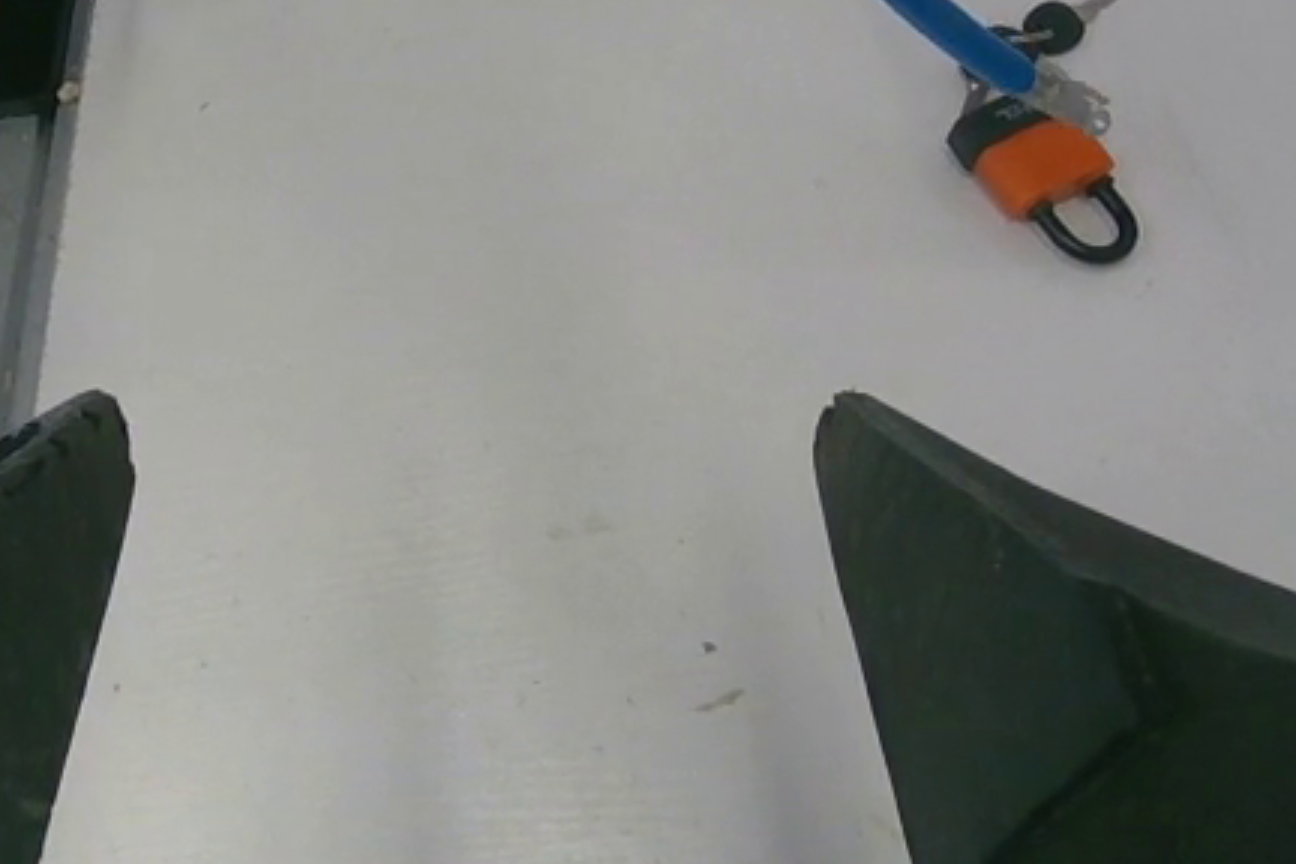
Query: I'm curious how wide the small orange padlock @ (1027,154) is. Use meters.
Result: 0.040 m
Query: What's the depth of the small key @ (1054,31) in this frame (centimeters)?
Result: 47.4 cm
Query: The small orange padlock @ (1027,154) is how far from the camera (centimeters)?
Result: 42.5 cm
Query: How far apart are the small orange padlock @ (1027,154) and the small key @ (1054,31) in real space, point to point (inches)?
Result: 3.2 in
